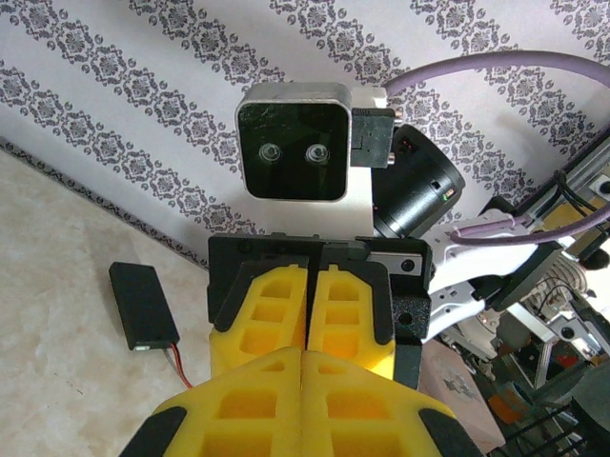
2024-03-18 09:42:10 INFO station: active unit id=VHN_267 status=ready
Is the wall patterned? Yes, the wall has a dark decorative pattern on a pale background.
From this vantage point, how far off is the spot at pixel [501, 227] (centimetres)? 40.0 cm
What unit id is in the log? The unit id in the log is VHN_267.
the small flat black module near [144, 305] further from lens than the spot at pixel [167, 411]
Write 1 for yes and 0 for no. 1
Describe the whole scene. A robot gripper with yellow fingers and a camera fills the middle of the view, with more yellow fingers in the foreground. A flat black object with thin wires lies on a pale, mottled surface to the left. Patterned wallpaper is behind, and cables and assorted clutter are on the right.
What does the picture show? It shows yellow gripper fingers in the foreground, facing another robot gripper with yellow fingers and a camera mounted above it.
Which one's nearer, the spot at pixel [334, 253] or the spot at pixel [243, 394]? the spot at pixel [243, 394]
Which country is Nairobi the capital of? Kenya
Please compare the spot at pixel [481, 419] and the spot at pixel [50, 191] and say which is nearer to the camera. the spot at pixel [50, 191]
